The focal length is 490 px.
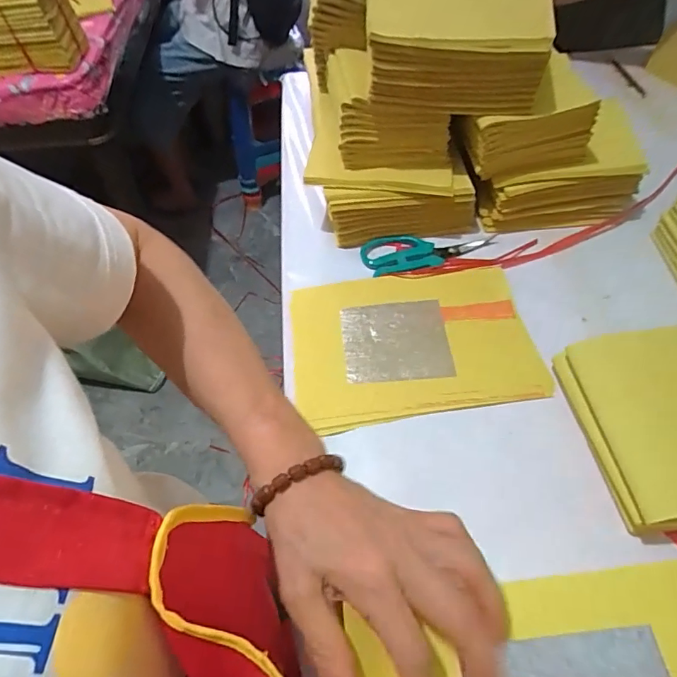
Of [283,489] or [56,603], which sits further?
[283,489]

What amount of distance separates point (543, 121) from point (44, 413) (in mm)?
498

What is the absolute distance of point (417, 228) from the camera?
567 millimetres

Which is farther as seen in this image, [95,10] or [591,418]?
[95,10]

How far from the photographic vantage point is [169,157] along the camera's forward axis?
185.0 cm

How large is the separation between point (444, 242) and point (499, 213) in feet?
0.228

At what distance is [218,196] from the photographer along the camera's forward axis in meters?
2.043

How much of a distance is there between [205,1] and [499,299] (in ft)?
4.721

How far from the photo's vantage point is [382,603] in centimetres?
22.1

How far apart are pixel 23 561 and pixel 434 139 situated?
50.5cm

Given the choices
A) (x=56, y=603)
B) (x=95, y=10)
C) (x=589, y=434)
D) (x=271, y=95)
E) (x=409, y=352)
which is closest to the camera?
(x=56, y=603)

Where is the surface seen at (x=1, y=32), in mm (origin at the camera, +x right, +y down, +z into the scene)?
(-663, -602, 958)

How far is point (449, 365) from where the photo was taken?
0.467 m

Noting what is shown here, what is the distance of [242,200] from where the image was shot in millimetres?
1988

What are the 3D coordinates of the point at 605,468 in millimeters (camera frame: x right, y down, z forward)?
(224, 109, 409)

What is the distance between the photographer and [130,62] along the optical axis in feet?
5.316

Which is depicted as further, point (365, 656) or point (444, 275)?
point (444, 275)

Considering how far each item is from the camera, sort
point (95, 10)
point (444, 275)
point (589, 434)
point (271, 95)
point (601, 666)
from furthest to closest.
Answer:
point (271, 95), point (95, 10), point (444, 275), point (589, 434), point (601, 666)

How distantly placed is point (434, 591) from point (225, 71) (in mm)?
1662

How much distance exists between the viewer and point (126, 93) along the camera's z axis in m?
1.692

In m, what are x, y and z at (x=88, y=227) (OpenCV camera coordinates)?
(-0.125, -0.055, 0.245)

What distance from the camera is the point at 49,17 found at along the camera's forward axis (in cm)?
95.6

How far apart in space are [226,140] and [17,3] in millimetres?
960
